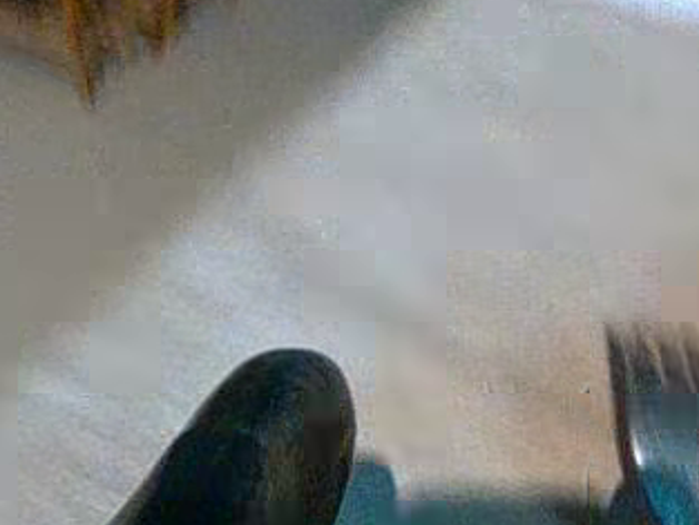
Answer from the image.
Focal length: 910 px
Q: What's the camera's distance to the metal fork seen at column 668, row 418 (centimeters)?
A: 18.5 cm.
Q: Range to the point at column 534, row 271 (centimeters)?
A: 22.0 cm.
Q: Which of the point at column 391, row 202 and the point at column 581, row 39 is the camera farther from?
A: The point at column 581, row 39.
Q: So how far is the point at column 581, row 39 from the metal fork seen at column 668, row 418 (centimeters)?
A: 17.7 cm.
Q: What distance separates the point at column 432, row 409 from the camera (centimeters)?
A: 18.4 cm.
